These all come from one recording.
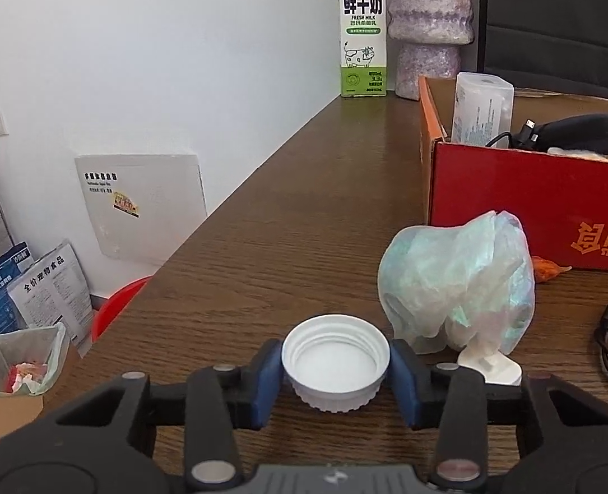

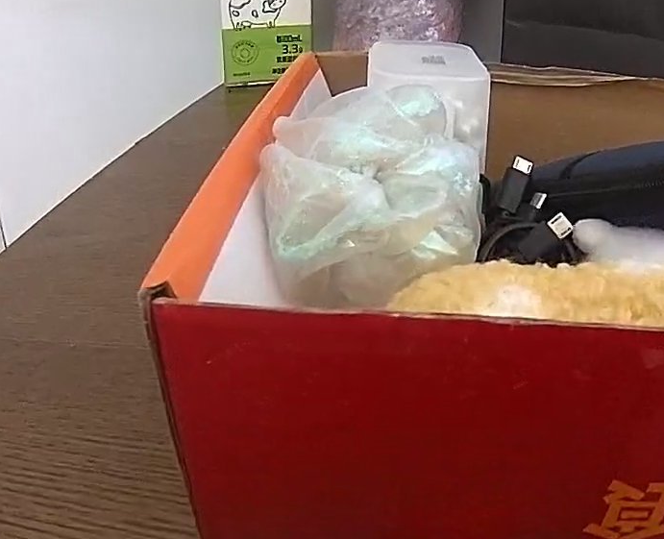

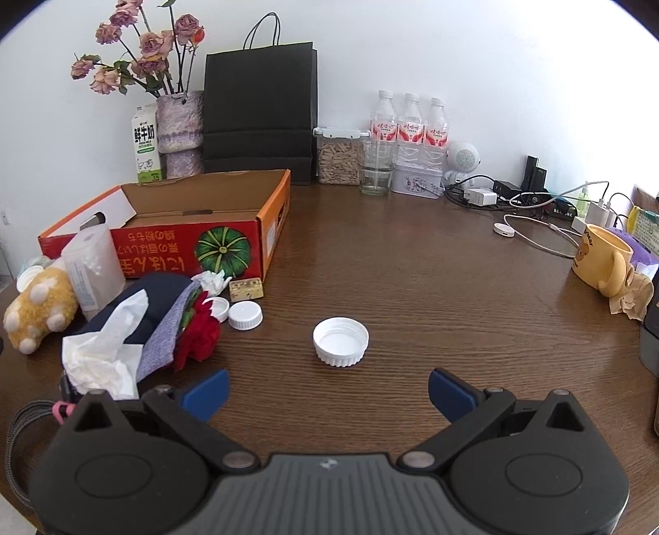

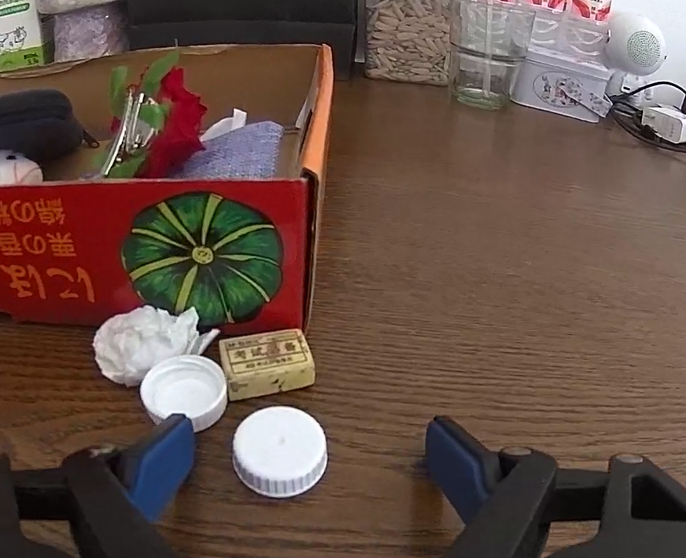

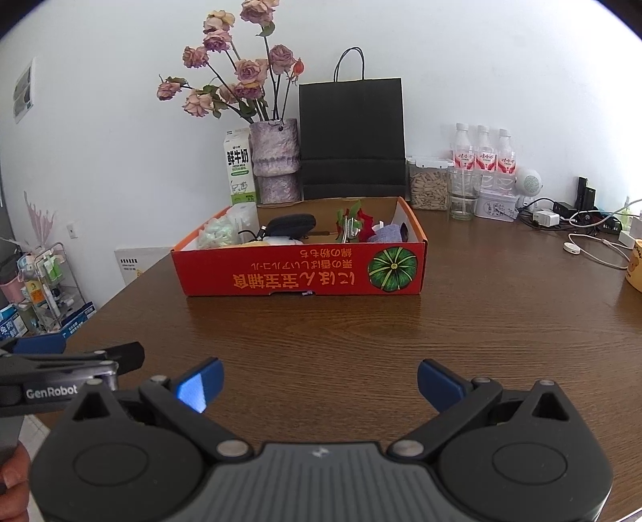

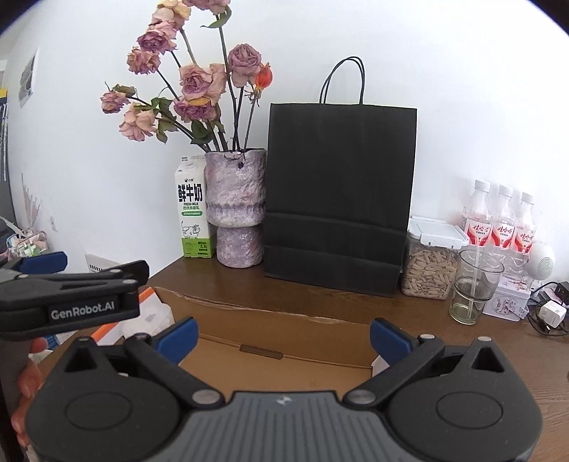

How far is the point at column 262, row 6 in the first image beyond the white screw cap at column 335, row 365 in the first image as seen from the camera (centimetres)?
The point at column 262, row 6 in the first image is 56.0 cm farther back.

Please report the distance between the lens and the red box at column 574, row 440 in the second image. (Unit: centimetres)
The depth is 12.6 cm.

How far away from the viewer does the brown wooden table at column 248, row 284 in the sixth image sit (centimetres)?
50.8 cm from the camera.

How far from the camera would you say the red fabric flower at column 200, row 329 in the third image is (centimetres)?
The camera is 19.7 cm from the red fabric flower at column 200, row 329 in the third image.

